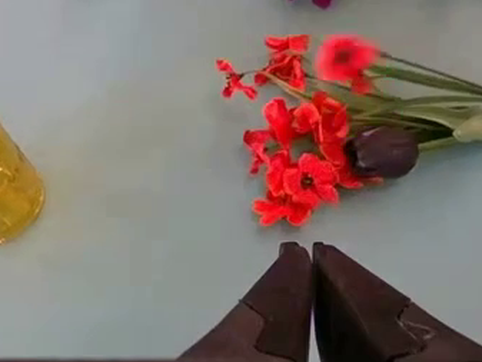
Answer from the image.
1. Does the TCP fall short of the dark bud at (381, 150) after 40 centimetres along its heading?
no
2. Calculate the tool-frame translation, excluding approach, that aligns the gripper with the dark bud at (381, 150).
5.8 centimetres right, 2.4 centimetres down
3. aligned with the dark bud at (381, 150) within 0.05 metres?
no
